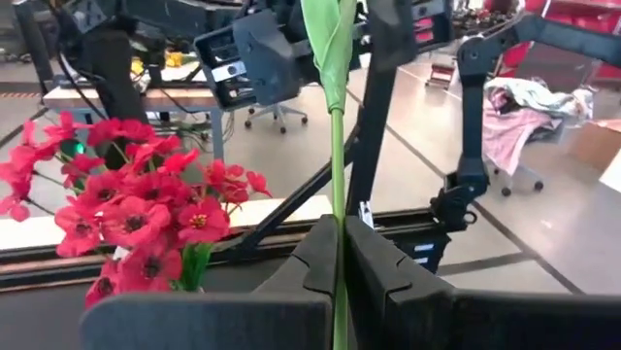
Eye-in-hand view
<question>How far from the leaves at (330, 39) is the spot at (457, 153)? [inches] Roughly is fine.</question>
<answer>The distance is about 129in.</answer>
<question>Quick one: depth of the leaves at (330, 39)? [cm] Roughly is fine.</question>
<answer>Looks like 12cm.</answer>
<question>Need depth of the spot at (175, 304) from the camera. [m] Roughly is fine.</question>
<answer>About 0.03m from the camera.</answer>
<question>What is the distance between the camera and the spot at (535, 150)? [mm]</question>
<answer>Its depth is about 3208mm.</answer>
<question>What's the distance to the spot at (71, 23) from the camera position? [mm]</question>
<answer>Roughly 366mm from the viewpoint.</answer>
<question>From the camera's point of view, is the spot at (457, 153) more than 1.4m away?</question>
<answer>Yes.</answer>
